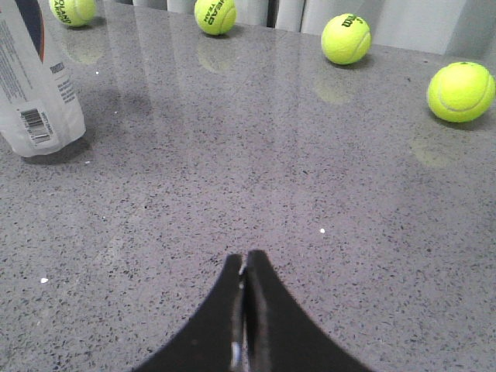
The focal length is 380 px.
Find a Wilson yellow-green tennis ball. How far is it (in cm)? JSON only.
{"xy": [460, 91], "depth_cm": 40.5}
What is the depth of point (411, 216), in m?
0.326
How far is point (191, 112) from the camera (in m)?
0.443
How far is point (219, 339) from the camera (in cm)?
7.1
